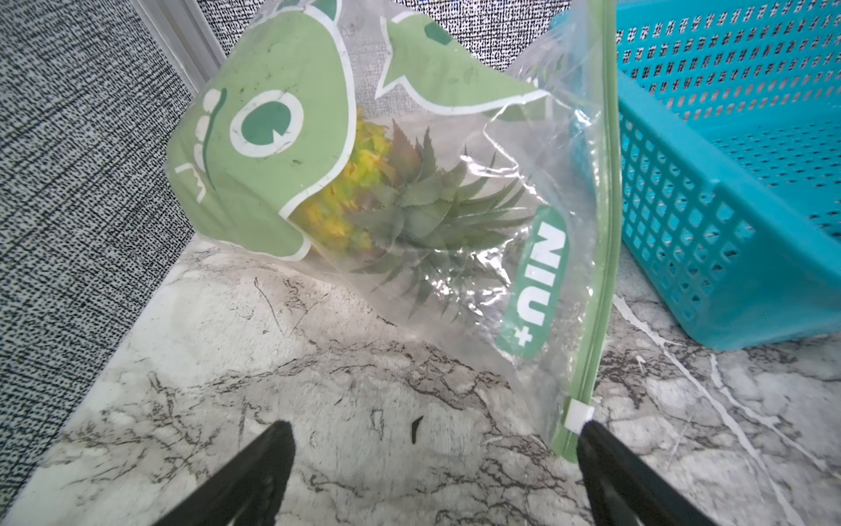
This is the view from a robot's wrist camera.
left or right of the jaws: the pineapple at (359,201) left
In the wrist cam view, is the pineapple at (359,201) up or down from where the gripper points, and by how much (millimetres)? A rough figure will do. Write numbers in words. up forty-eight millimetres
